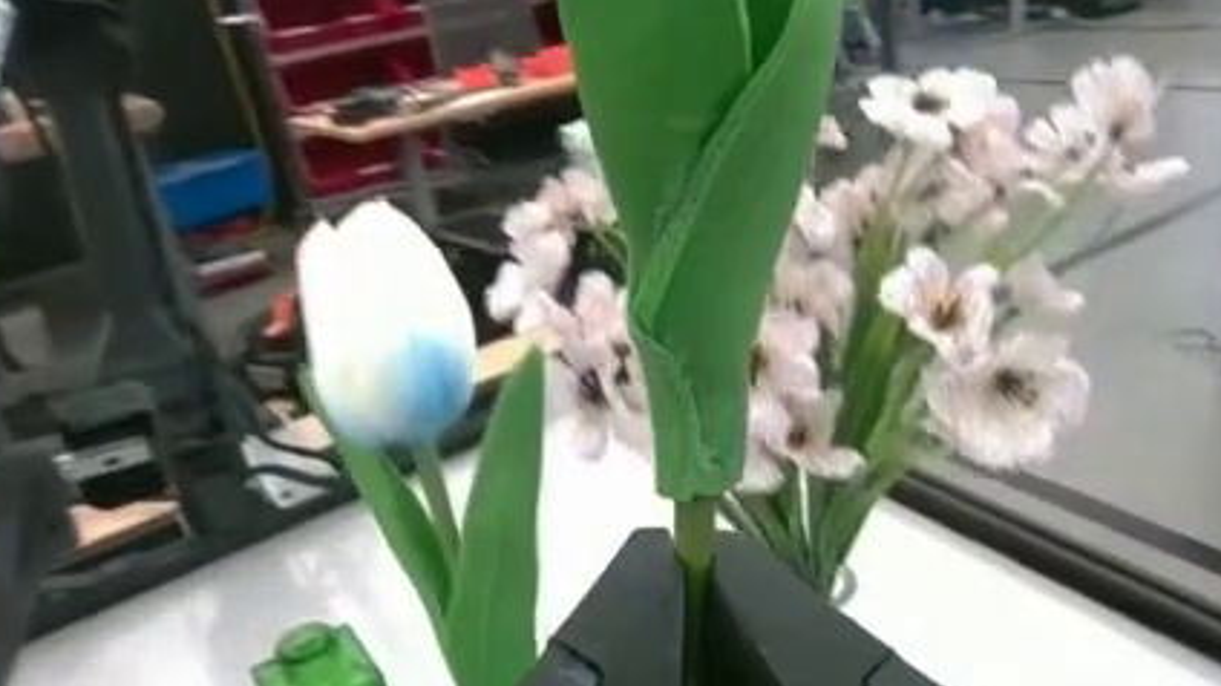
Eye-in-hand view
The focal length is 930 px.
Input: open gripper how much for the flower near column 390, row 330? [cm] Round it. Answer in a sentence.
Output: From the image, the width of the flower near column 390, row 330 is estimated at 3 cm.
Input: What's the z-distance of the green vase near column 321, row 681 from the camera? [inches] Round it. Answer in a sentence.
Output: In camera coordinates, the green vase near column 321, row 681 has a depth of 17 in.
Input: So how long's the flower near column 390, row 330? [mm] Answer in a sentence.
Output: The real-world length of the flower near column 390, row 330 comes to approximately 49 mm.
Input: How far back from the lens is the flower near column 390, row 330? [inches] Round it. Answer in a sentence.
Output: The depth of the flower near column 390, row 330 is 7 in.
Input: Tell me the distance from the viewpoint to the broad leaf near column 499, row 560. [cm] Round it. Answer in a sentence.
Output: Along the camera's viewing axis, the broad leaf near column 499, row 560 is 17 cm out.
